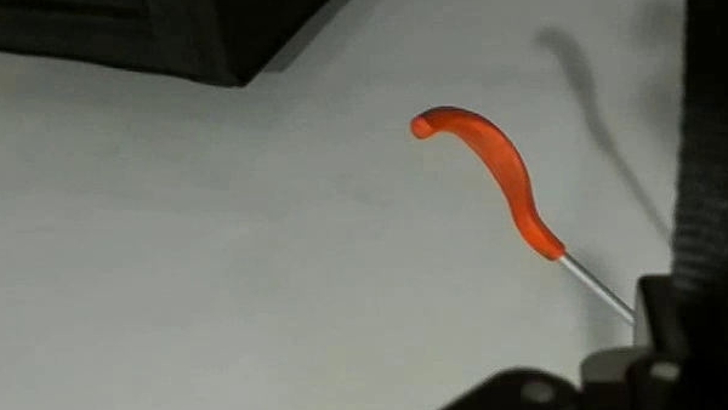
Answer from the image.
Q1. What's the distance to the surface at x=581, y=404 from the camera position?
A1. 118mm

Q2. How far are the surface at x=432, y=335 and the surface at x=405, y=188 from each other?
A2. 242mm

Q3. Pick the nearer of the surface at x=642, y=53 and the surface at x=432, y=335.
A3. the surface at x=432, y=335

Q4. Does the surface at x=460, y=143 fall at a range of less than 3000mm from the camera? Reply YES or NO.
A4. YES

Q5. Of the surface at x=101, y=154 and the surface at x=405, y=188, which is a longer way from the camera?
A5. the surface at x=101, y=154

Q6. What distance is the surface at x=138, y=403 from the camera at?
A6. 937mm

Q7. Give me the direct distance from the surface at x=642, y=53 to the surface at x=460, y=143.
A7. 320mm

